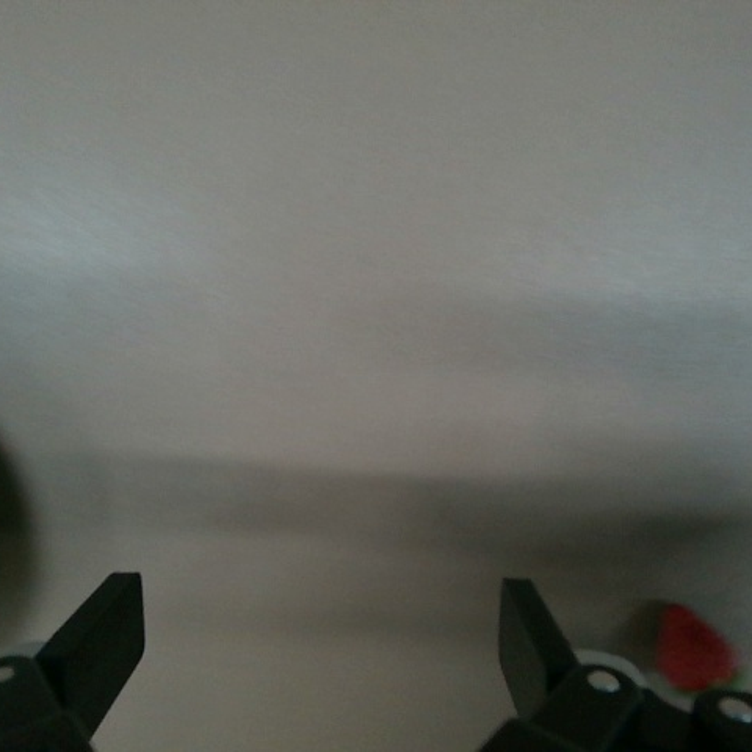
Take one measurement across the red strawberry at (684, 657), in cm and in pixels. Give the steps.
True size ≈ 3.0 cm
Edges: (666, 676), (713, 628)
Apparent size = √((713 - 666)² + (676 - 628)²) = 67 px
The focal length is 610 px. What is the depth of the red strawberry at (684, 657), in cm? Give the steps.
Depth = focal length · true size / apparent size = 610 · 3.0 / 67 = 27.3 cm
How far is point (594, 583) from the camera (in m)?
0.270
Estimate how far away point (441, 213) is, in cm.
24.6
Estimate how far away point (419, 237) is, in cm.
24.7
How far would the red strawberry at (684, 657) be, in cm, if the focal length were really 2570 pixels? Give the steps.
Depth = focal length · true size / apparent size = 2570 · 3.0 / 67 = 115.1 cm
